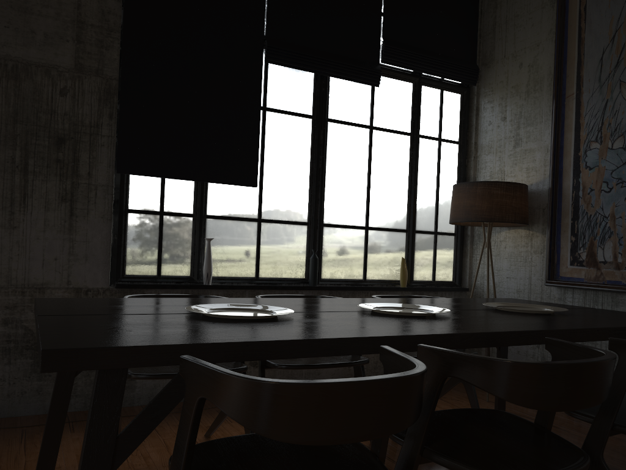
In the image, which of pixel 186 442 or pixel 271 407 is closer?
pixel 271 407

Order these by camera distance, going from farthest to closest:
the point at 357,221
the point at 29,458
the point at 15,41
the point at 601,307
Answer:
the point at 357,221
the point at 601,307
the point at 15,41
the point at 29,458

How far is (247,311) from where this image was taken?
2.79 meters

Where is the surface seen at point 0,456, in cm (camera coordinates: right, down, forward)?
(-190, 124, 329)

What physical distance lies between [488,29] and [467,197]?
7.26 ft

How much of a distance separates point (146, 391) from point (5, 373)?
3.44 feet

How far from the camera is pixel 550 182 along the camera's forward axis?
16.7ft

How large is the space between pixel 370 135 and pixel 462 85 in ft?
4.55

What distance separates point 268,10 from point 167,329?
3.81 metres

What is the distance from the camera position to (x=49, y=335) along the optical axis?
5.99ft

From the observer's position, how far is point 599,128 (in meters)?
4.74

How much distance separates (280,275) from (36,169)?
223 cm

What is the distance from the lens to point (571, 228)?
495 centimetres

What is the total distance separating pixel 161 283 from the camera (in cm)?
457

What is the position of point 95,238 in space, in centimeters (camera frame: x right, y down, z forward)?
(-172, -11, 427)

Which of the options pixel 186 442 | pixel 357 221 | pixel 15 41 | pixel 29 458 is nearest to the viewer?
pixel 186 442

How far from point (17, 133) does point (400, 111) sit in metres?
3.62

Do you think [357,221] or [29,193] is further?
[357,221]

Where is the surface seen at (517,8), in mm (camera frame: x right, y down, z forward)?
(2144, -2558, 5682)

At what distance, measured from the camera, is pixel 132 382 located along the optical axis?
4.42m

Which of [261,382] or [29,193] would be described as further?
[29,193]

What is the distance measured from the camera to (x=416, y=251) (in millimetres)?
5885

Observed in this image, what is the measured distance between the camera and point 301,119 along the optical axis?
5204 mm
